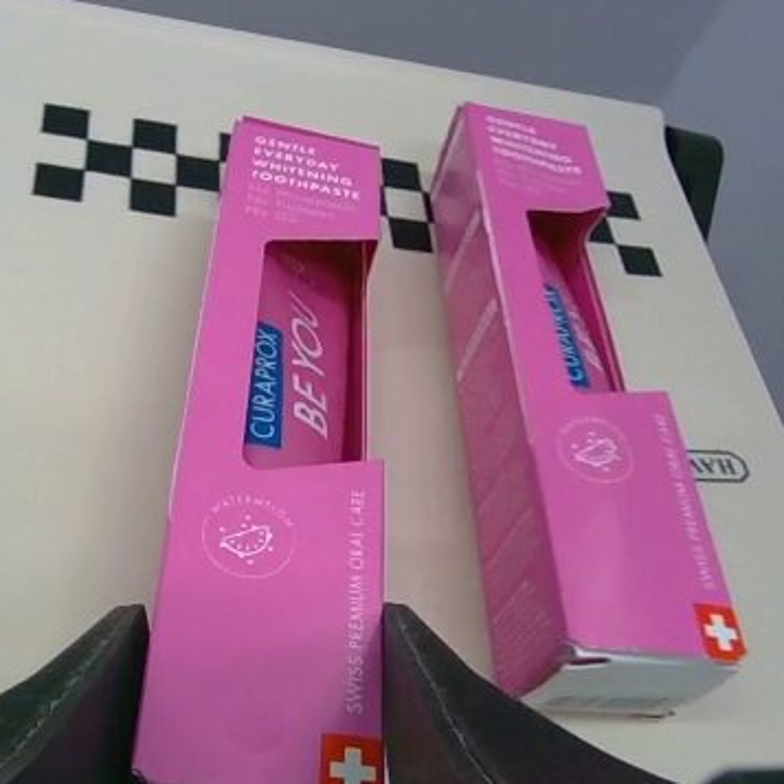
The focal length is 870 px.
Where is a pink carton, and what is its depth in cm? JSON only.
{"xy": [613, 620], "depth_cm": 14.9}
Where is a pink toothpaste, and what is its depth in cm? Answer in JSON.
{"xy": [306, 290], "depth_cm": 19.0}
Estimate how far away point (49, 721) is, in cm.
9.4
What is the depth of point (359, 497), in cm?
15.1
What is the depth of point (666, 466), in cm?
17.1
